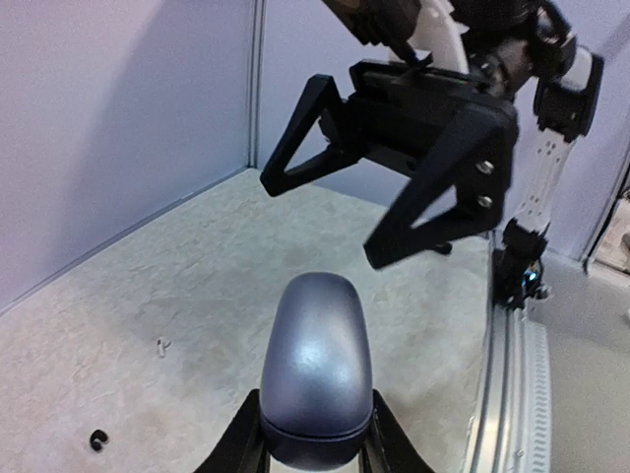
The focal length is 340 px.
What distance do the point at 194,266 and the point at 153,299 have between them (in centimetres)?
10.4

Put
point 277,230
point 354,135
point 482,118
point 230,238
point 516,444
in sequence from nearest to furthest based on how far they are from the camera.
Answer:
1. point 482,118
2. point 354,135
3. point 516,444
4. point 230,238
5. point 277,230

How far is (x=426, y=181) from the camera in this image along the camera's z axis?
12.7 centimetres

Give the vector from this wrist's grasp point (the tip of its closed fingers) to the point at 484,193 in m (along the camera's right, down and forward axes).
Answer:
(0.078, -0.070, 0.045)

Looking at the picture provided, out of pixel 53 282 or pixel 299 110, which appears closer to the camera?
pixel 299 110

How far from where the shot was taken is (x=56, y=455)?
0.25 metres

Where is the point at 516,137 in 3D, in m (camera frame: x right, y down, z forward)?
(0.086, -0.040, 0.120)

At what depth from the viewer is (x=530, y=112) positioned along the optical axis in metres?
0.63

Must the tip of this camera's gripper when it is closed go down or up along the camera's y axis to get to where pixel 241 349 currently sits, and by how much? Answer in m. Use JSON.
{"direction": "down", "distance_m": 0.110}

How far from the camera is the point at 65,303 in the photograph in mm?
452

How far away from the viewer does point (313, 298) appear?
0.09 metres

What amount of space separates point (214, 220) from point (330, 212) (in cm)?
27.0

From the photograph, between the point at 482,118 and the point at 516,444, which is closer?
the point at 482,118

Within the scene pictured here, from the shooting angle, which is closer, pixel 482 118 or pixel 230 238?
pixel 482 118

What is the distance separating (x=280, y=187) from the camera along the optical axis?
194 mm

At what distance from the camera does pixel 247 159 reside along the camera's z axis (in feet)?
3.42

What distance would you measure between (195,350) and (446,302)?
42.2 centimetres

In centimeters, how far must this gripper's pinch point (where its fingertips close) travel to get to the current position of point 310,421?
3.3

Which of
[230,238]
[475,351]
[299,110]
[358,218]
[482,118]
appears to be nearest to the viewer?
[482,118]

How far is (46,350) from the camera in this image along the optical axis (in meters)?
0.37

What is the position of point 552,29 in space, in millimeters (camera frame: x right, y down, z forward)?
(185, -156, 179)

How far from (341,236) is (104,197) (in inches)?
19.95

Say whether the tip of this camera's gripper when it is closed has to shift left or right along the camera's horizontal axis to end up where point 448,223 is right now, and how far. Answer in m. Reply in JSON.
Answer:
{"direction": "right", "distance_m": 0.063}

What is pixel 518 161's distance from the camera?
2.279 ft

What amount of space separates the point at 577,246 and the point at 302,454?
0.95 meters

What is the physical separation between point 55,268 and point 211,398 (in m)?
0.43

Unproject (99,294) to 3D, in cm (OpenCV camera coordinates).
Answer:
(-36.1, 10.5, 48.7)
